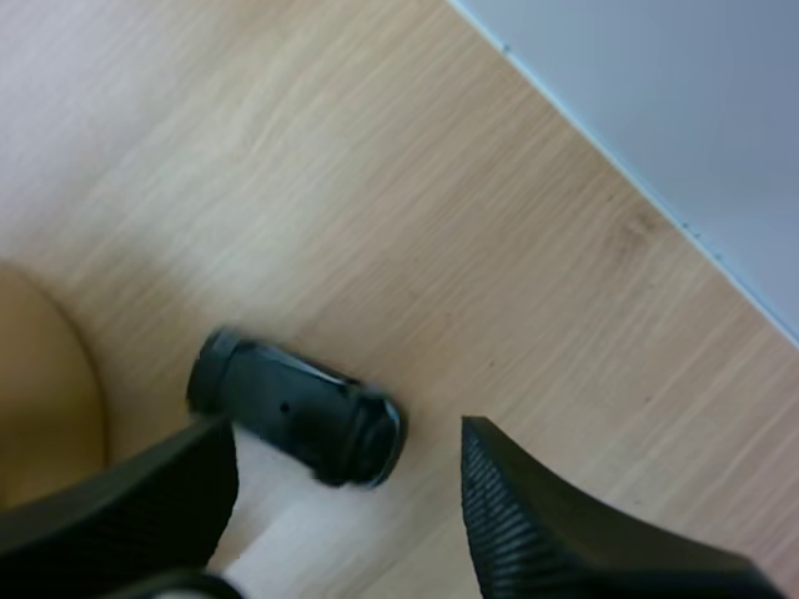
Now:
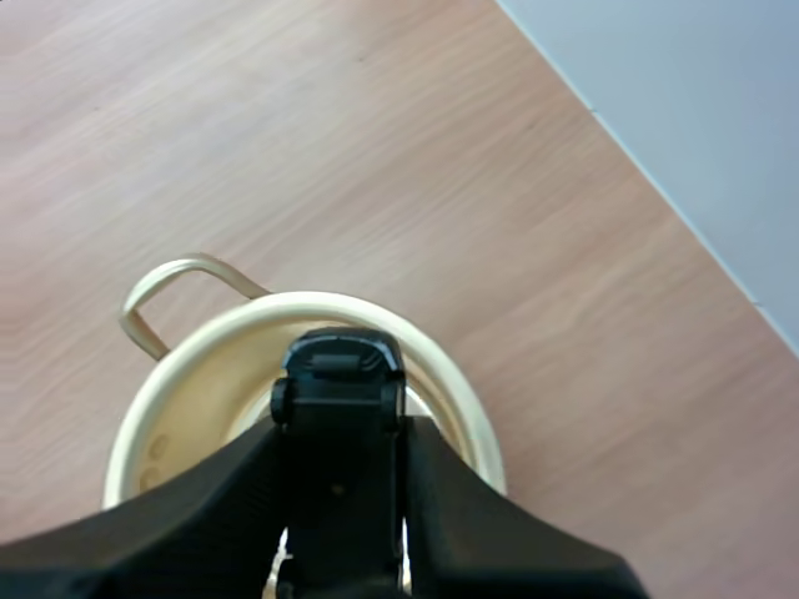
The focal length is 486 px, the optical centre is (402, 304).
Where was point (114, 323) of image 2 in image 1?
out of view
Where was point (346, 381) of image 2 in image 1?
moved
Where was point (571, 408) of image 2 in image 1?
[257, 264]
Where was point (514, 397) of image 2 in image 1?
[175, 266]
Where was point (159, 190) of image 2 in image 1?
out of view
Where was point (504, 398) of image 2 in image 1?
[161, 271]
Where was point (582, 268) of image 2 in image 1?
[247, 48]
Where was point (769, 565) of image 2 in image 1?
[550, 422]
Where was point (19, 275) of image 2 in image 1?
out of view
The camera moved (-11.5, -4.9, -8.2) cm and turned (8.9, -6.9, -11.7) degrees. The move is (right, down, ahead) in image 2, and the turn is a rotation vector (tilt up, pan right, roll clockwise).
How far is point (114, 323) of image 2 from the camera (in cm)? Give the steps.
Same point in image 1: out of view, so can't triangulate
Depth by eye ≈ 30.2 cm
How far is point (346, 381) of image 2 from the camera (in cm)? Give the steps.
Same point in image 1: it moved, so can't triangulate
Depth by eye ≈ 10.9 cm
